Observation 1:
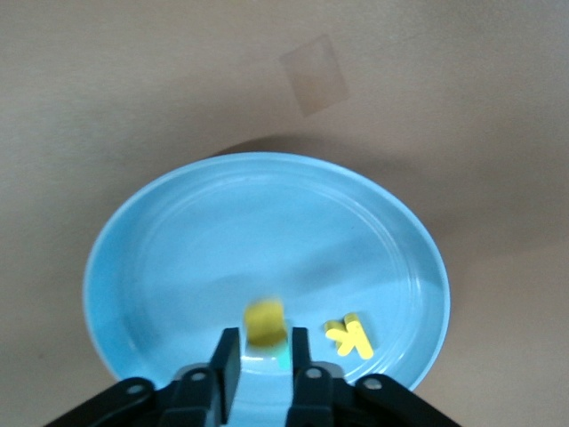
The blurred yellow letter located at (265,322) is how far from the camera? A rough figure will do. 0.14 metres.
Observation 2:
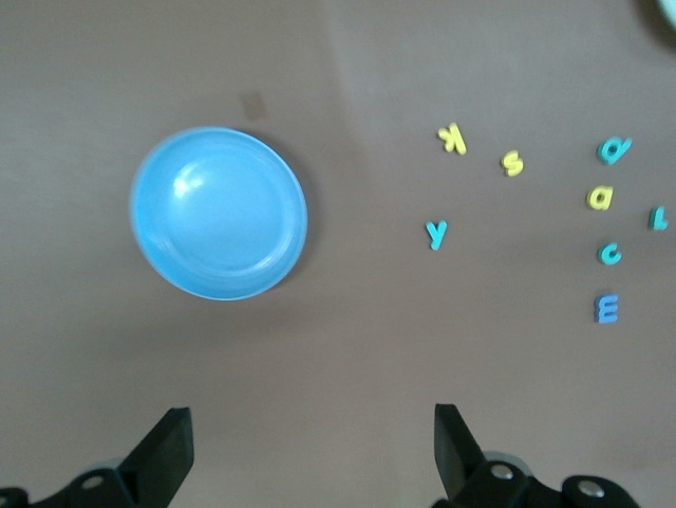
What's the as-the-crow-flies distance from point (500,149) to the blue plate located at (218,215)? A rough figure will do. 0.34 metres.
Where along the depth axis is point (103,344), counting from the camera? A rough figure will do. 0.53 metres.
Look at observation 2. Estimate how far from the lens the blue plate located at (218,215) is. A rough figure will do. 0.48 metres.
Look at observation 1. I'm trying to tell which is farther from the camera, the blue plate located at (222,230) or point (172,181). The blue plate located at (222,230).
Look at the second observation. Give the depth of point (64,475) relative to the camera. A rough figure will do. 0.58 metres.
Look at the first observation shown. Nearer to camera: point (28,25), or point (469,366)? Point (28,25).
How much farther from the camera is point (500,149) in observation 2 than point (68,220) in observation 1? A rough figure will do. 0.28 metres.
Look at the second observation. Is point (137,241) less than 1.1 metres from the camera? Yep.
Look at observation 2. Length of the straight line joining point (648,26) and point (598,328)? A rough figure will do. 0.35 metres.
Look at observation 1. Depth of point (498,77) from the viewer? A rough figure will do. 0.16 metres.
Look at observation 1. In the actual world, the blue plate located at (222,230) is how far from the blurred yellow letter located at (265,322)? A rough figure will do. 0.06 metres.
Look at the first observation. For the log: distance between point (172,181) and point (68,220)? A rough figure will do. 0.08 metres.
